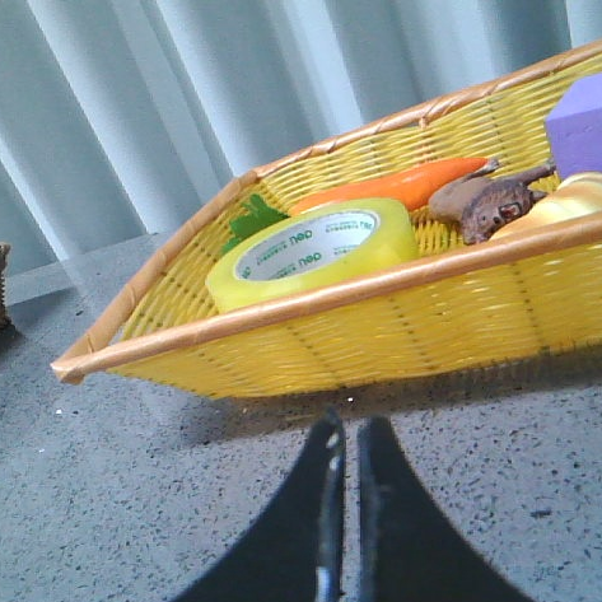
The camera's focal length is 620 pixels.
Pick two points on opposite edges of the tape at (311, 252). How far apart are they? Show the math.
Physical size ≈ 11.1 cm
Opposite edges: (205, 280), (411, 220)
Size in pixels = √((411 − 205)² + (280 − 220)²) = 215 px
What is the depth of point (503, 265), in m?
0.209
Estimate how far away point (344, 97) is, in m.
0.637
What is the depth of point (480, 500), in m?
0.210
